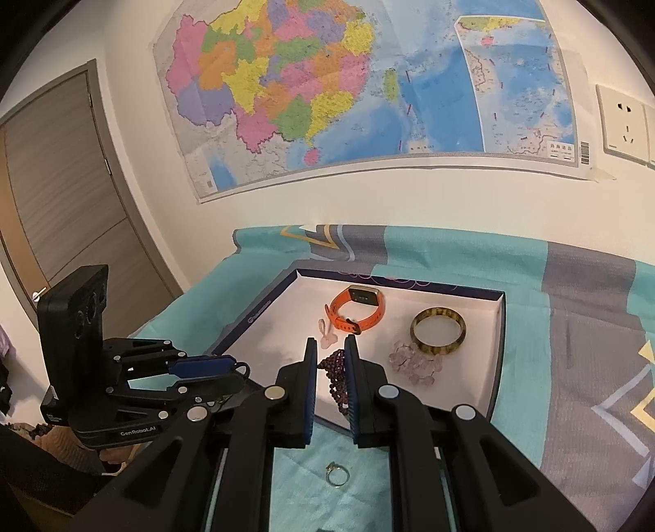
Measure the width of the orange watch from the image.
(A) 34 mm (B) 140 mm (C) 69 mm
C
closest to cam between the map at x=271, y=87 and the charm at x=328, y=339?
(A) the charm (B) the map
A
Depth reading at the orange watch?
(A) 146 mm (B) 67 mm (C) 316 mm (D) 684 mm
C
